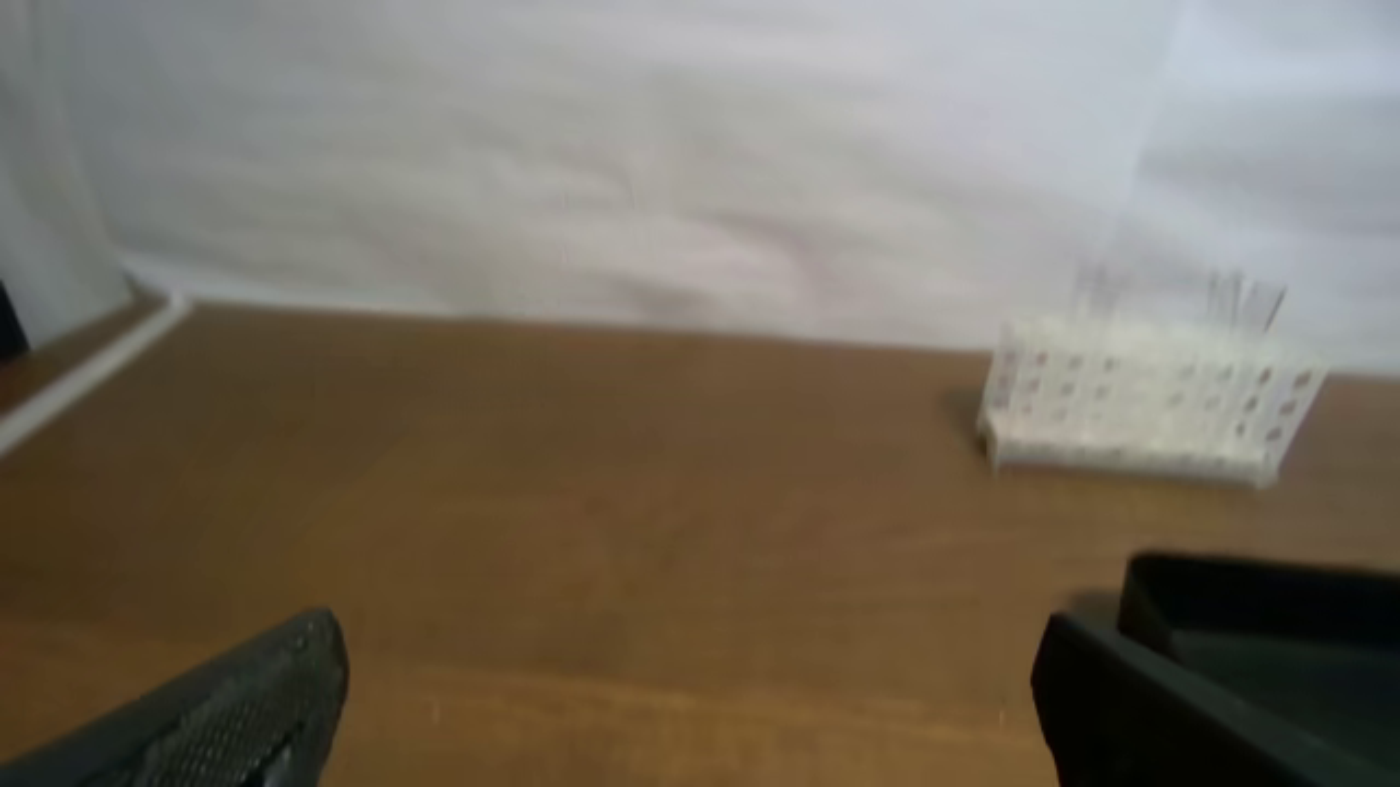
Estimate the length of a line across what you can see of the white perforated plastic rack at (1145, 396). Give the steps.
Real size ≈ 9.5 cm
Opposite edges: (1147, 470), (1157, 324)
Size in the image = sqrt((1157 - 1147)^2 + (470 - 324)^2) = 146 px
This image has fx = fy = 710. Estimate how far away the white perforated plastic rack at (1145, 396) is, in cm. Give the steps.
Depth = focal length * real size / size in the image = 710 * 9.5 / 146 = 46.2 cm
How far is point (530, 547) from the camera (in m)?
0.382
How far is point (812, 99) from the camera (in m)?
0.546
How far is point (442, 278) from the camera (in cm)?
64.0
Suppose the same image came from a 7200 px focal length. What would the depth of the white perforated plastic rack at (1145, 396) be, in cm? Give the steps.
Depth = focal length * real size / size in the image = 7200 * 9.5 / 146 = 468.5 cm
